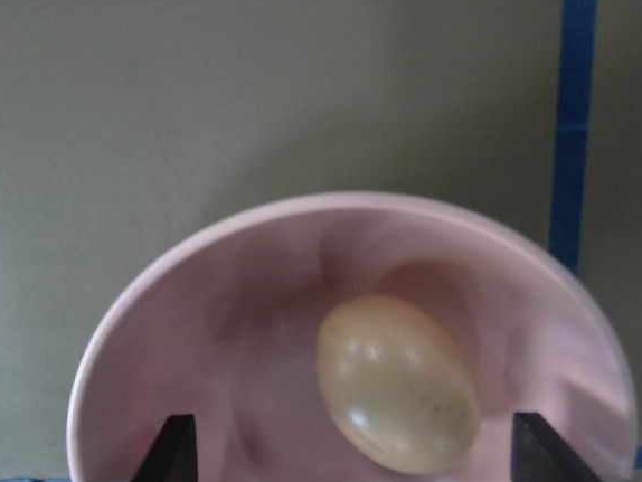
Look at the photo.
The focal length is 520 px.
[request] Compare point 324,413 with point 455,453: which one is closer to the camera? Answer in a sentence.
[reply] Point 455,453 sits closer.
[request] Point 141,279 or point 587,59: which one is nearer the camera? Tell me briefly.
[reply] Should be point 141,279.
[request] Is point 556,54 at less than 30 cm from the camera? Answer yes or no.
[reply] Yes.
[request] Can you tell how far point 163,143 is from the camera? Answer in a sentence.
[reply] It's 15.6 cm away.
